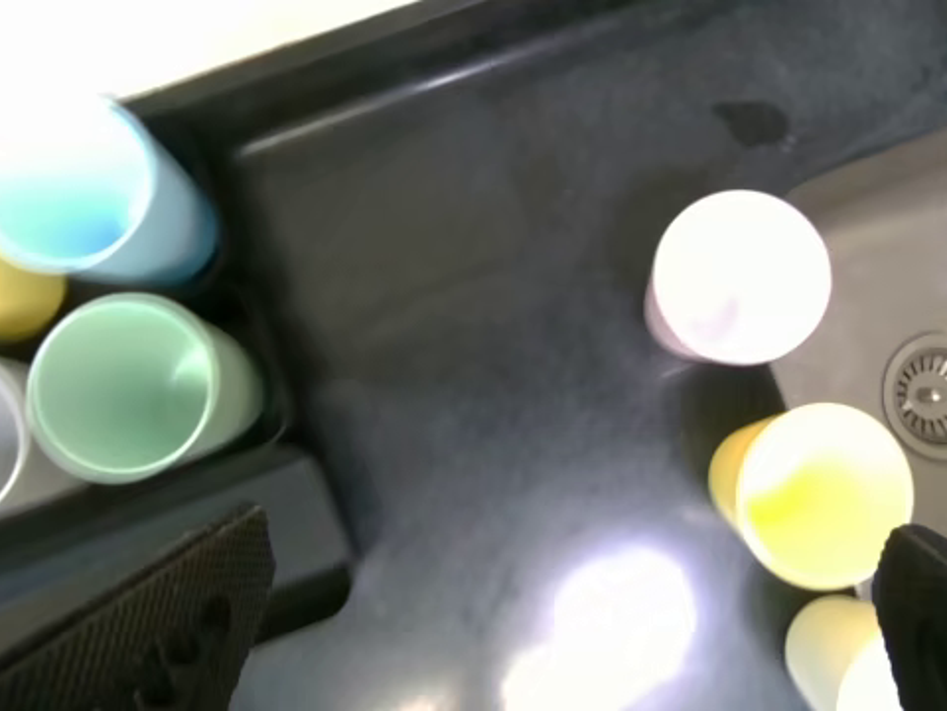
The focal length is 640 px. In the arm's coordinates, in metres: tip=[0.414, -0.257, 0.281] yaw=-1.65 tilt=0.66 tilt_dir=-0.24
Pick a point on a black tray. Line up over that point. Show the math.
Black tray: at (298, 518)
Spot straight below the gripper: (509, 508)
Offset right in the picture ≈ -0.111 m
Offset up in the picture ≈ -0.008 m
Picture right, in the arm's axes = (cos(yaw), sin(yaw)) = (cos(-1.65), sin(-1.65)) = (-0.079, -0.997)
Picture up, in the arm's axes = (-sin(yaw), cos(yaw)) = (0.997, -0.079)
Move = offset right × picture right + offset up × picture up = -0.111 × (-0.079, -0.997) + (-0.008) × (0.997, -0.079) = (0.001, 0.111) m
New position = tip + move = (0.414, -0.257) + (0.001, 0.111) = (0.415, -0.146) m
Distance to move = √(0.001² + 0.111²) = 0.111 m
Already lined up (within 0.02 m)? 0.111 ≥ 0.02, so no
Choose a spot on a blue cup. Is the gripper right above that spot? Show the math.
Blue cup: at (73, 188)
Spot straight below the gripper: (509, 508)
Offset right in the picture ≈ -0.199 m
Offset up in the picture ≈ 0.137 m
Picture right, in the arm's axes = (cos(yaw), sin(yaw)) = (cos(-1.65), sin(-1.65)) = (-0.079, -0.997)
Picture up, in the arm's axes = (-sin(yaw), cos(yaw)) = (0.997, -0.079)
Move = offset right × picture right + offset up × picture up = -0.199 × (-0.079, -0.997) + 0.137 × (0.997, -0.079) = (0.152, 0.188) m
New position = tip + move = (0.414, -0.257) + (0.152, 0.188) = (0.566, -0.069) m
Distance to move = √(0.152² + 0.188²) = 0.242 m
Lined up (within 0.02 m)? 0.242 ≥ 0.02, so no
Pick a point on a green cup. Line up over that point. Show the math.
Green cup: at (131, 386)
Spot straight below the gripper: (509, 508)
Offset right in the picture ≈ -0.177 m
Offset up in the picture ≈ 0.053 m
Picture right, in the arm's axes = (cos(yaw), sin(yaw)) = (cos(-1.65), sin(-1.65)) = (-0.079, -0.997)
Picture up, in the arm's axes = (-sin(yaw), cos(yaw)) = (0.997, -0.079)
Move = offset right × picture right + offset up × picture up = -0.177 × (-0.079, -0.997) + 0.053 × (0.997, -0.079) = (0.067, 0.172) m
New position = tip + move = (0.414, -0.257) + (0.067, 0.172) = (0.481, -0.085) m
Distance to move = √(0.067² + 0.172²) = 0.185 m
Already lined up (within 0.02 m)? 0.185 ≥ 0.02, so no
